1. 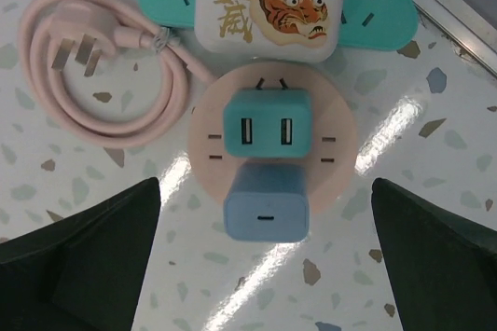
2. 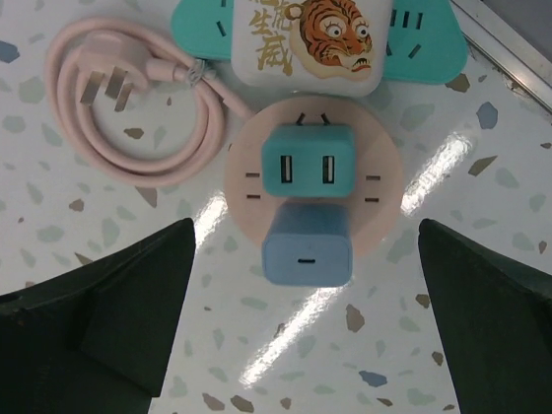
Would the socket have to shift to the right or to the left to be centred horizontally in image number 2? left
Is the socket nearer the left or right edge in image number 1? right
